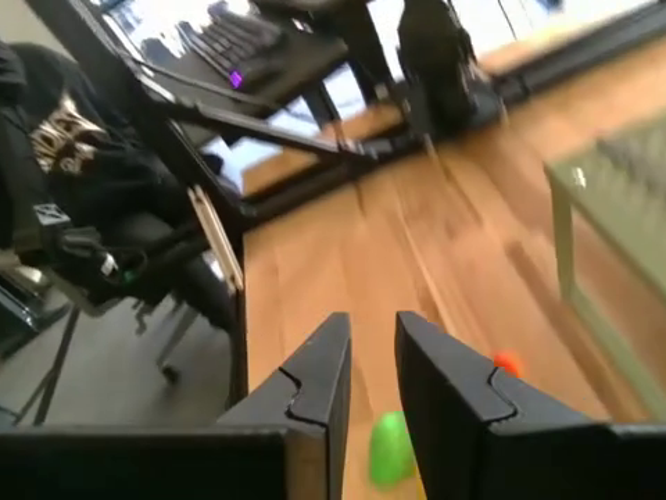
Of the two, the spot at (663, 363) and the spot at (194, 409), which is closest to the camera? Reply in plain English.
Going with the spot at (663, 363).
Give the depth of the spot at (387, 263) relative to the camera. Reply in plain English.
It's roughly 21.0 inches from the lens.
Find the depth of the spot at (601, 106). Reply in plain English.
21.7 inches.
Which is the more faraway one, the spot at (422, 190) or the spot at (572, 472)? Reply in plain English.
The spot at (422, 190).
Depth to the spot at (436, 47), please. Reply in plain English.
Its depth is about 21.9 inches.
